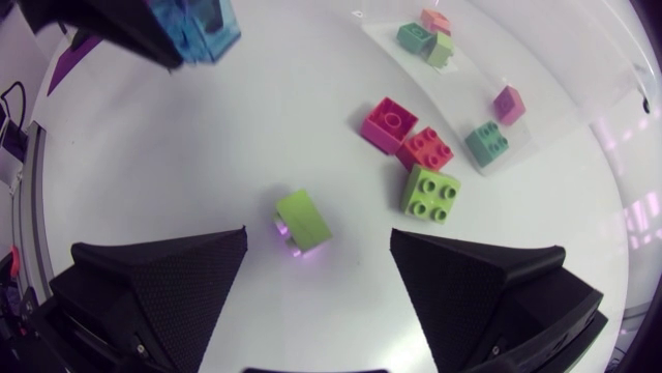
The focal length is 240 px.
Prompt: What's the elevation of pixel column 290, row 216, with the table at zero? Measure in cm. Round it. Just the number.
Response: 3

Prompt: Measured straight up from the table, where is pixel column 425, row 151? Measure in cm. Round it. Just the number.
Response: 2

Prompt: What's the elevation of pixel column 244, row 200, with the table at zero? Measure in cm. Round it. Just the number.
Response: 0

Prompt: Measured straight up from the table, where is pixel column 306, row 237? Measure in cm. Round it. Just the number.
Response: 3

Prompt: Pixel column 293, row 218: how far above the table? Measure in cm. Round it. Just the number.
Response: 3

